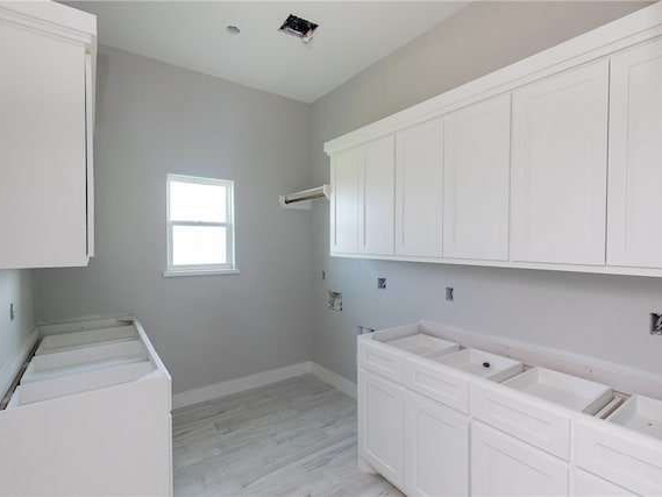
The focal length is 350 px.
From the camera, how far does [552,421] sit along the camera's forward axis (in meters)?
1.38

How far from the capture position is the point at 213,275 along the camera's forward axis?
11.6 ft

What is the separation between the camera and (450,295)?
254 centimetres

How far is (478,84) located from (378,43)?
1.40 m

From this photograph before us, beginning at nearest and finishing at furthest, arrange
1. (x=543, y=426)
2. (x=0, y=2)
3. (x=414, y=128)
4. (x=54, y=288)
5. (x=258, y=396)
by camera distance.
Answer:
(x=0, y=2), (x=543, y=426), (x=414, y=128), (x=54, y=288), (x=258, y=396)

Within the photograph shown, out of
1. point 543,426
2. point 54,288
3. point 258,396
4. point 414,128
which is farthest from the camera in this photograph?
point 258,396

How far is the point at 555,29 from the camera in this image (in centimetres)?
198

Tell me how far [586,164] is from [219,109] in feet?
10.6

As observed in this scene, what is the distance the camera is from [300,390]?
3673 mm

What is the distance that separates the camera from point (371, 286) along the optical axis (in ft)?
10.8

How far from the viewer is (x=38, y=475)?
4.41 ft

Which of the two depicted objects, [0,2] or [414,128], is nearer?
[0,2]

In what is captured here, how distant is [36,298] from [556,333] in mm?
3675

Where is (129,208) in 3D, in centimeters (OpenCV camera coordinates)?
(-177, -35, 314)

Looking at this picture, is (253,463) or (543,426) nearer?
(543,426)

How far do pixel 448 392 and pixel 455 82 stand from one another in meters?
2.12

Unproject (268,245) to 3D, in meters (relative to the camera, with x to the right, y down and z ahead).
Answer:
(-0.69, -0.04, 3.86)

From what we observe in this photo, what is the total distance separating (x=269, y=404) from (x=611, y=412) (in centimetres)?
274

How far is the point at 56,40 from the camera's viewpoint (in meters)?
1.27

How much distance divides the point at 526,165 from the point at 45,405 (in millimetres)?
2312

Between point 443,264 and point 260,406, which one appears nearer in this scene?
point 443,264

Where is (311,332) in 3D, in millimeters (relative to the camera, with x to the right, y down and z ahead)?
(-232, 996, 4158)

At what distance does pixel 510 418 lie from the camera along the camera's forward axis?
153cm
